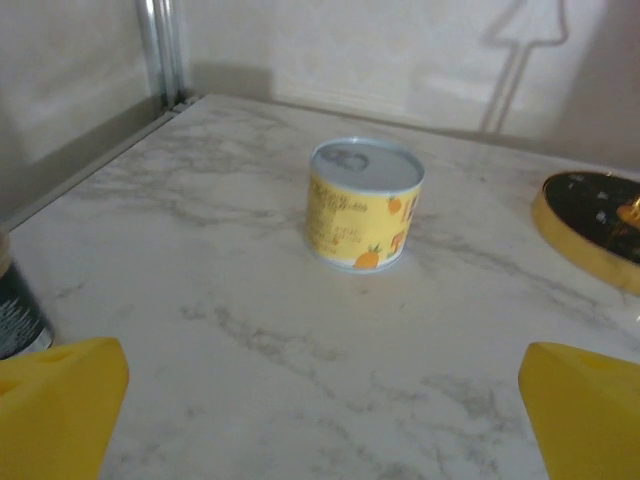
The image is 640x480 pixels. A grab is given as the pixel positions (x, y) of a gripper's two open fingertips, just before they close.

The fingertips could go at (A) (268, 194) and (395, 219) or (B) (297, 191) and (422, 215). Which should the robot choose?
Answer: B

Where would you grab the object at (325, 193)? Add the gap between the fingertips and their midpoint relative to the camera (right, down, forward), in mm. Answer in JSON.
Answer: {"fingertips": [[296, 191], [424, 214]], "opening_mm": 90, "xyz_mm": [29, -25, 273]}

